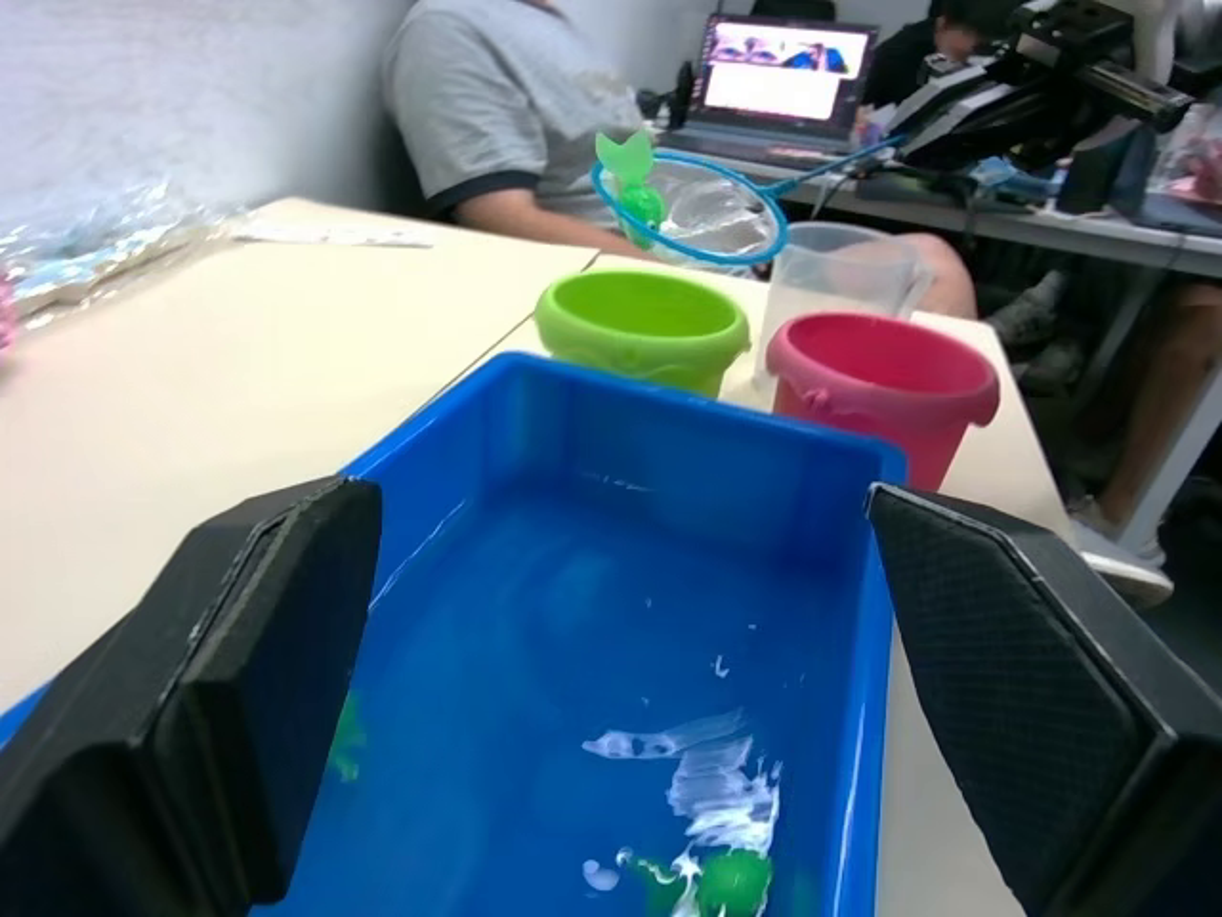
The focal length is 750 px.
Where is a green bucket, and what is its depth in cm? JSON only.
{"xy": [697, 342], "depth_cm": 37.7}
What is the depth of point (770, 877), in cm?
21.5
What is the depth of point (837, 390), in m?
0.353
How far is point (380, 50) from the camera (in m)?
0.889
